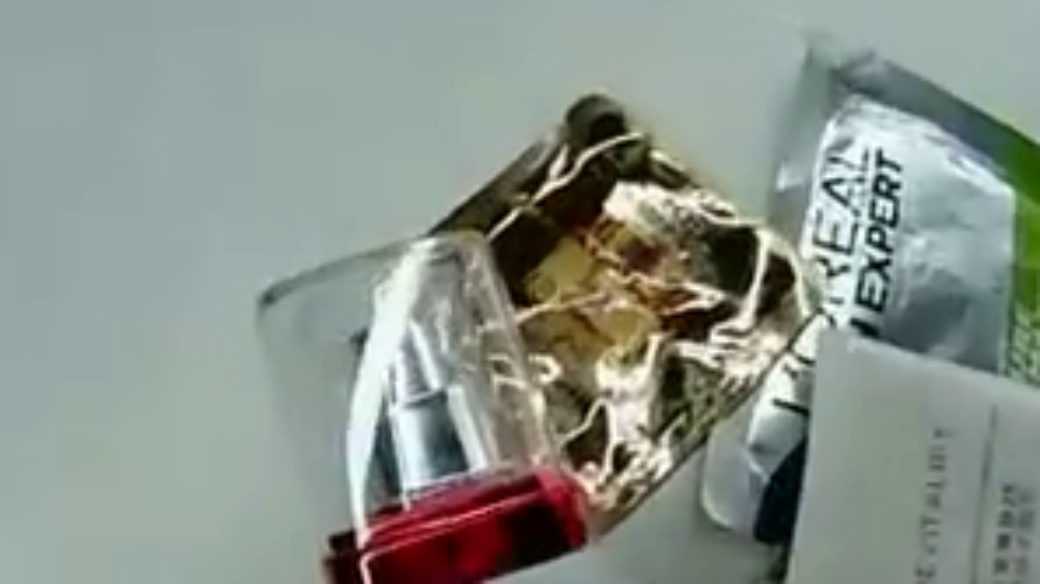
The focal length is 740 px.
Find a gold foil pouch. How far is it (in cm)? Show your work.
Location: (663, 298)
Endpoints: (501, 173), (720, 418)
Span in pixels = √((720 - 501)² + (418 - 173)²) = 329 px
True span ≈ 6.4 cm
Depth = focal length × true span / span in pixels = 740 × 6.4 / 329 = 14.4 cm
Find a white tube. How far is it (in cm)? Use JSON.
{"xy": [982, 501], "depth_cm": 11.1}
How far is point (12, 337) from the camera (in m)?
0.139
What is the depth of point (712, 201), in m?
0.144
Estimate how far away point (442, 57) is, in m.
0.156
